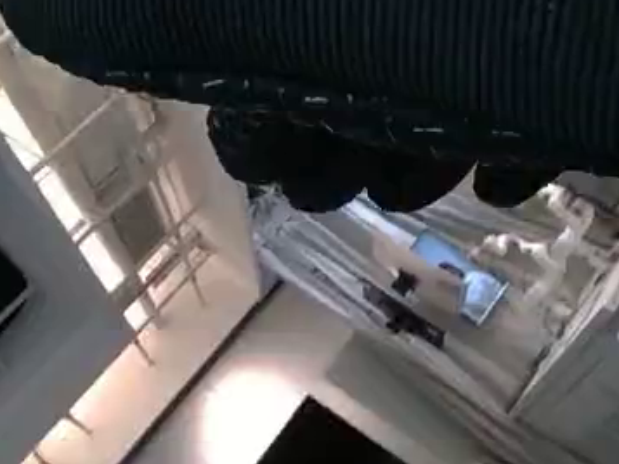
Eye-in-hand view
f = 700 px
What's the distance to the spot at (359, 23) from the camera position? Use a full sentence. The z-distance from the camera to the spot at (359, 23) is 0.068 m.
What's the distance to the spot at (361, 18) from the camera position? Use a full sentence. The z-distance from the camera to the spot at (361, 18) is 0.067 m.
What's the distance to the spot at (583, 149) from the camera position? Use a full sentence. The z-distance from the camera to the spot at (583, 149) is 0.065 m.
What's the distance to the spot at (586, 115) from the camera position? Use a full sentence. The z-distance from the camera to the spot at (586, 115) is 0.062 m.
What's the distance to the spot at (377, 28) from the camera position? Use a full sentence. The z-distance from the camera to the spot at (377, 28) is 0.067 m.
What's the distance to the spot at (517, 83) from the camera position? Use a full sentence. The z-distance from the camera to the spot at (517, 83) is 0.064 m.
